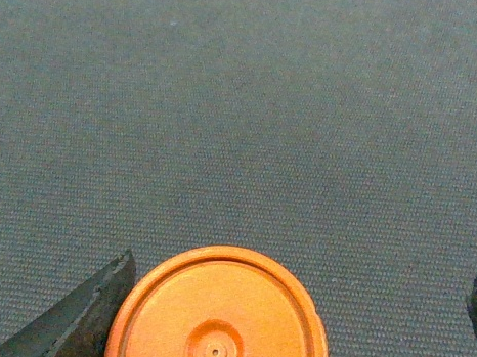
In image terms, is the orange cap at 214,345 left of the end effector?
yes
